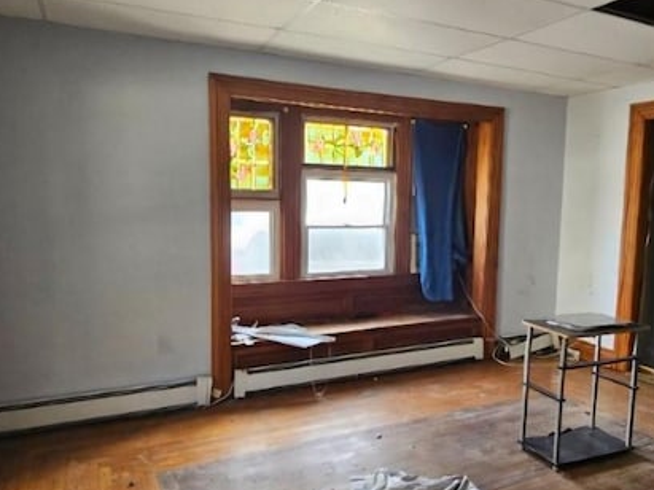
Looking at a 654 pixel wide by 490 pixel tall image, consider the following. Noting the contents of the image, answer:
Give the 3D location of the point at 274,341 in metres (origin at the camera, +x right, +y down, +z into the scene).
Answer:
(-0.37, 0.71, 4.19)

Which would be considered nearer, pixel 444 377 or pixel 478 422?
pixel 478 422

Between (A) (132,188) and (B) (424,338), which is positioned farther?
(B) (424,338)

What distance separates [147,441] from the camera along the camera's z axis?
3377 millimetres

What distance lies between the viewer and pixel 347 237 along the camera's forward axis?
5082 mm

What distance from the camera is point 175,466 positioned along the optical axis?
10.0ft

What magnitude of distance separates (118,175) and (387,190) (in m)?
2.40

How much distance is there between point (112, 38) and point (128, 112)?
43 centimetres

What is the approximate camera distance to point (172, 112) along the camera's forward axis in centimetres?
370

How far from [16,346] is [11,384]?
0.22m

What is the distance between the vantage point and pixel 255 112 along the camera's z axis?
4.66 metres

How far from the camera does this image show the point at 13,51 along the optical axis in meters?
3.35

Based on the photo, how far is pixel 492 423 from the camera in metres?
3.48

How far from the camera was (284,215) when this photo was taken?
4799 millimetres

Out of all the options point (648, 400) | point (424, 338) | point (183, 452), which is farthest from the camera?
point (424, 338)

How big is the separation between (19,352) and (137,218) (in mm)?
1001

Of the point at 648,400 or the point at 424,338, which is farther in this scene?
the point at 424,338

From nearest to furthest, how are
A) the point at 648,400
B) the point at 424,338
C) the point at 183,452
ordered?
the point at 183,452 → the point at 648,400 → the point at 424,338

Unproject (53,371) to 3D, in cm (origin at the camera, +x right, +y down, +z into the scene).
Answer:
(-161, 75, 356)

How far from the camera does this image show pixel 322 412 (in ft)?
12.3

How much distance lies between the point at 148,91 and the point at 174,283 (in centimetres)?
122

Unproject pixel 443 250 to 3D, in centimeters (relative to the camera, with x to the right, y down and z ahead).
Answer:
(108, 5, 510)

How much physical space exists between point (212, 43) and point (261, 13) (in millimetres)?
761
